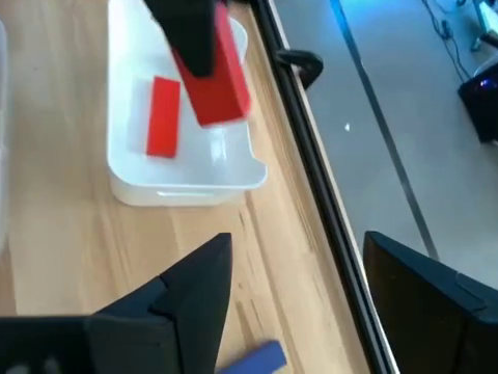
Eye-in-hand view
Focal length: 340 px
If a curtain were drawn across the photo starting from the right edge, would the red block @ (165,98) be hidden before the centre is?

no

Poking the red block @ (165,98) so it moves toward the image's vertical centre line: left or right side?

left

